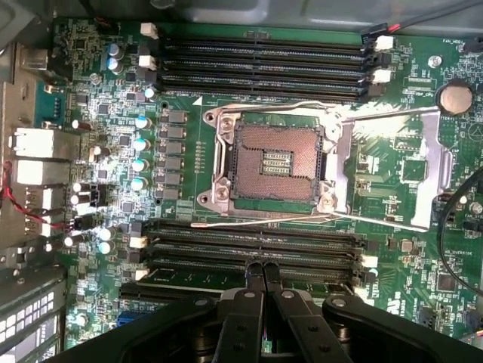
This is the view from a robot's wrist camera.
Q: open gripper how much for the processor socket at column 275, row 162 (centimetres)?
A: 5.9 cm.
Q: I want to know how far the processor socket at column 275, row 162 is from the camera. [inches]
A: 7.8 in.
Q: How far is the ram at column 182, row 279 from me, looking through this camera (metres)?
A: 0.185 m.
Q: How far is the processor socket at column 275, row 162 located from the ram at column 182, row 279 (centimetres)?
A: 9.6 cm.
